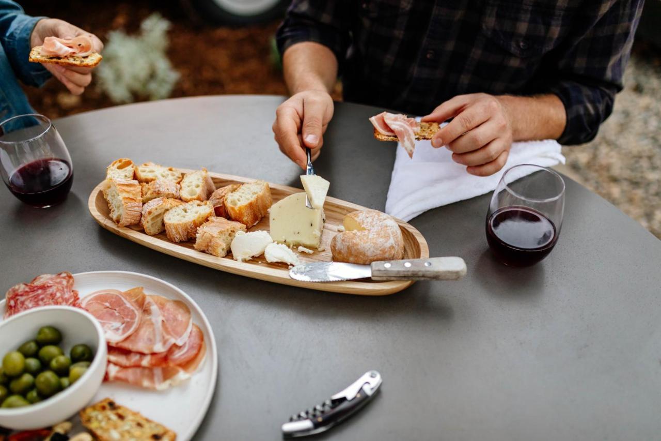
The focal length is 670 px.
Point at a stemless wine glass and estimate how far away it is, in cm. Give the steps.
Location: (524, 214)
Edge pixels: (512, 264), (538, 165)
Size in the image = √((538 − 512)² + (264 − 165)²) = 102 px
Physical size ≈ 12.5 cm
Depth = focal length × physical size / size in the image = 670 × 12.5 / 102 = 82.1 cm
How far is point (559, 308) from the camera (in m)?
0.78
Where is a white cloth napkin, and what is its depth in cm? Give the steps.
Location: (451, 177)
Edge pixels: (388, 191), (560, 150)
Size in the image = √((560 − 388)² + (191 − 150)²) = 177 px
Physical size ≈ 24.7 cm
Depth = focal length × physical size / size in the image = 670 × 24.7 / 177 = 93.5 cm
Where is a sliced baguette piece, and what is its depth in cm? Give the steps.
Location: (122, 424)
Edge pixels: (79, 414), (176, 436)
Size in the image = √((176 − 79)² + (436 − 414)²) = 99 px
Physical size ≈ 9.8 cm
Depth = focal length × physical size / size in the image = 670 × 9.8 / 99 = 66.3 cm
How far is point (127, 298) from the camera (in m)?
0.76
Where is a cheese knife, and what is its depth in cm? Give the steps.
Location: (382, 270)
Edge pixels: (289, 273), (465, 268)
Size in the image = √((465 − 289)² + (273 − 268)²) = 176 px
Physical size ≈ 20.4 cm
Depth = focal length × physical size / size in the image = 670 × 20.4 / 176 = 77.7 cm
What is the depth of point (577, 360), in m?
0.74
